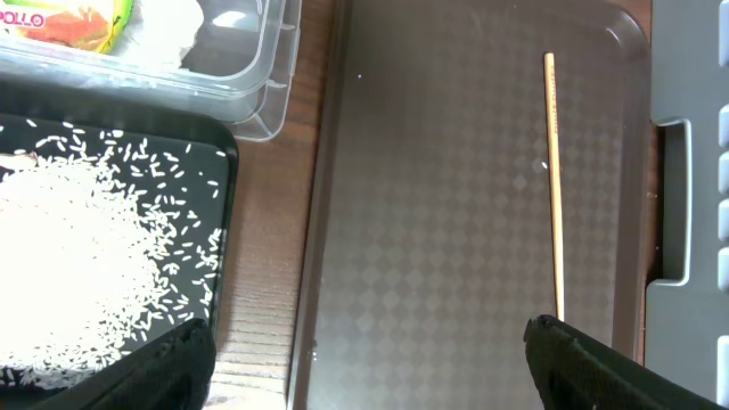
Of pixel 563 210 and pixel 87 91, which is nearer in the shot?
pixel 87 91

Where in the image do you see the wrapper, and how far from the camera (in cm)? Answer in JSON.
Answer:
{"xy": [68, 24], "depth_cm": 21.8}

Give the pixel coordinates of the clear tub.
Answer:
(256,68)

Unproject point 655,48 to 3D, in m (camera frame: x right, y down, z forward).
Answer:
(0.286, -0.156, 0.364)

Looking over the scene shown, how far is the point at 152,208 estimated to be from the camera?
0.25 m

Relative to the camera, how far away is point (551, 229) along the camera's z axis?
32.5 cm

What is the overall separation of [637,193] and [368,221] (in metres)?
0.26

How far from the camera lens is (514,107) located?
0.32 metres

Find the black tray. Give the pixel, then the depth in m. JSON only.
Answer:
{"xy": [229, 171], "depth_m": 0.261}

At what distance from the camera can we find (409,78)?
0.985 ft

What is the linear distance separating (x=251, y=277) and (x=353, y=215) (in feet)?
0.28

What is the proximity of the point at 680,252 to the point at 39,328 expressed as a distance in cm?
49.5

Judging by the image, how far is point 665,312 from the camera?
33.0 cm

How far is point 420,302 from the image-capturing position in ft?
0.96

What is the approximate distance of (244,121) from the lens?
264 mm

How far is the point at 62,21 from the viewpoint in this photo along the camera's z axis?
0.22 m

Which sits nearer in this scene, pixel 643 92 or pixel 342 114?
pixel 342 114

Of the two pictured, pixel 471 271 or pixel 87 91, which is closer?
pixel 87 91

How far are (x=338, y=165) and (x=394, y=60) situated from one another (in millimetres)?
98

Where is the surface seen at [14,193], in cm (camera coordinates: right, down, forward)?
(-22.1, -0.8, 22.9)
